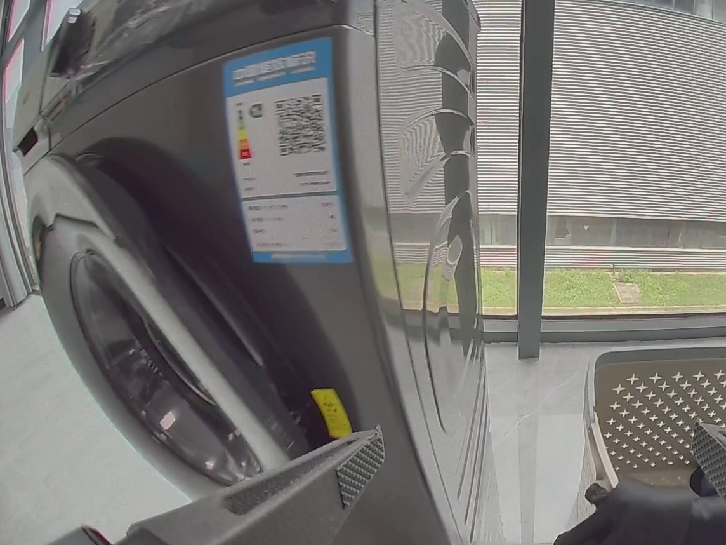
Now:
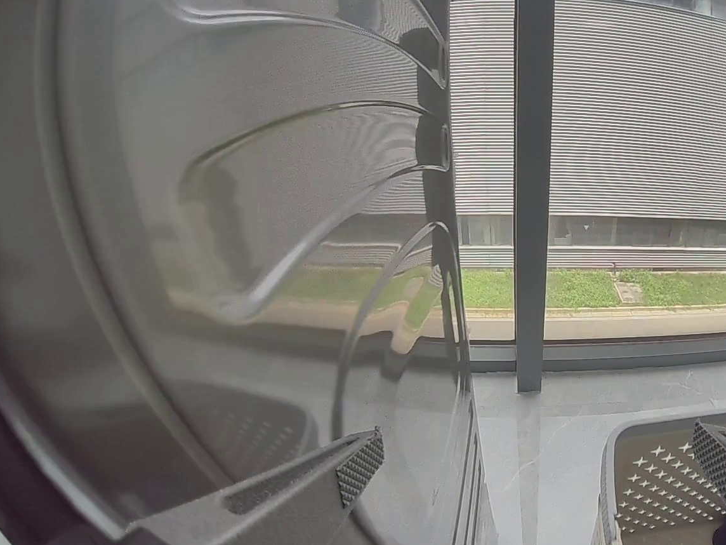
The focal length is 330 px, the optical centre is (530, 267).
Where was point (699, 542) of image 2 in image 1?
[677, 482]
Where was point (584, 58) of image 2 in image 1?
[585, 62]
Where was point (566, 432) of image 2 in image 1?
[561, 391]
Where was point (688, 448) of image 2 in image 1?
[657, 379]
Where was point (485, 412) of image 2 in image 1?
[491, 374]
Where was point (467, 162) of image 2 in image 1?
[478, 156]
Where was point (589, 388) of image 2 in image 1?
[582, 357]
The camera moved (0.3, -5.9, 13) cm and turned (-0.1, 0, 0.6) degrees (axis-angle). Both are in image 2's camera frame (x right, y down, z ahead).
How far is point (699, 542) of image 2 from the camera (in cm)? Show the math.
Match in image 1: (677, 482)
Lens distortion: too large to triangulate
Depth by eye ≈ 46.1 cm
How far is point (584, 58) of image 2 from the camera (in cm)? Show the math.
Match in image 1: (585, 62)
Lens distortion: too large to triangulate
Depth by eye ≈ 67.7 cm
